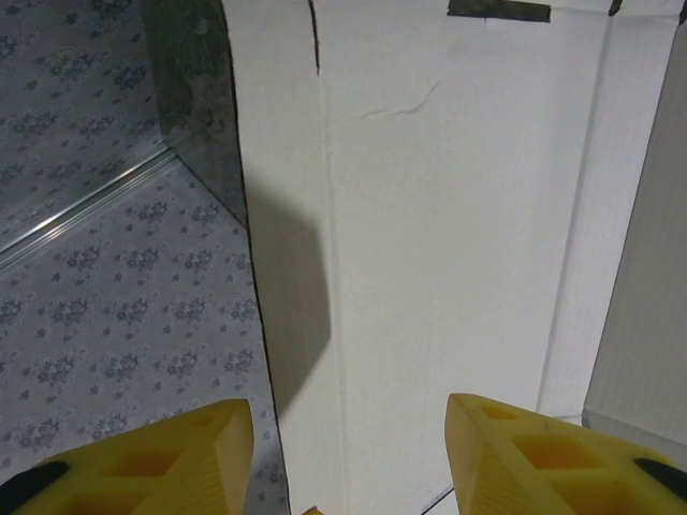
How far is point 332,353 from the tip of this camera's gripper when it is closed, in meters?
0.021

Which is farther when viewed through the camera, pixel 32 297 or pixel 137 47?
pixel 32 297

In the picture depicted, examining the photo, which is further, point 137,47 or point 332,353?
point 137,47

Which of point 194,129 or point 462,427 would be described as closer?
point 462,427

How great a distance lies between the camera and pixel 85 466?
0.064 metres

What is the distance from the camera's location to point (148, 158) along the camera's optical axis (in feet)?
2.373

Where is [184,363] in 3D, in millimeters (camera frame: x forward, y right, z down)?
(663, -255, 167)

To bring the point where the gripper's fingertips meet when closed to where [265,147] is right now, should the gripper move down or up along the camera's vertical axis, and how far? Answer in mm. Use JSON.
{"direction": "up", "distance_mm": 55}

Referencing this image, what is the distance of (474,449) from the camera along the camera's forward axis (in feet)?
0.246

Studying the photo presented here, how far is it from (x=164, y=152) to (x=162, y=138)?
2.6 centimetres

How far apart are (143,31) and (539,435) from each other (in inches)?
23.73

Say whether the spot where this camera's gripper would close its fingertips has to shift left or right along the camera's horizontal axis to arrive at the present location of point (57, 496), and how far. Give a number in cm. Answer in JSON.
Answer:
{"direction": "left", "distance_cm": 4.1}

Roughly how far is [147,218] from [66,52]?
30.8 cm

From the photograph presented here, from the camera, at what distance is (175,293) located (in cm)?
69.2

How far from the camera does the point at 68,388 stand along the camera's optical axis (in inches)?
23.89

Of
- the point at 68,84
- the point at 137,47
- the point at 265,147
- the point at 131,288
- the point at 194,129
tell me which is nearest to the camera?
the point at 265,147

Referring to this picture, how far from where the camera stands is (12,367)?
594 mm

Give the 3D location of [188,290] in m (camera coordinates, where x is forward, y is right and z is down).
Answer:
(0.699, -0.262, 0.054)

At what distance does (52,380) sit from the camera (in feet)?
1.981

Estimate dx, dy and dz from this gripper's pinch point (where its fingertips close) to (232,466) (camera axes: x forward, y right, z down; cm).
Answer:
(-1.3, -2.3, 0.5)

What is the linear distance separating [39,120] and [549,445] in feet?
2.027

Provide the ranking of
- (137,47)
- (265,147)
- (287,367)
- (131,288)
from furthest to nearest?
(131,288)
(137,47)
(287,367)
(265,147)

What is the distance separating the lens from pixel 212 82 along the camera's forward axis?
0.478m

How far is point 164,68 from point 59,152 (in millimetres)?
188

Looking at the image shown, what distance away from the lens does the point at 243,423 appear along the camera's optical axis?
0.087 metres

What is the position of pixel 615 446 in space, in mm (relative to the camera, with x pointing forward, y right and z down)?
(67, 44, 31)

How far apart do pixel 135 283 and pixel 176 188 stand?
0.185 meters
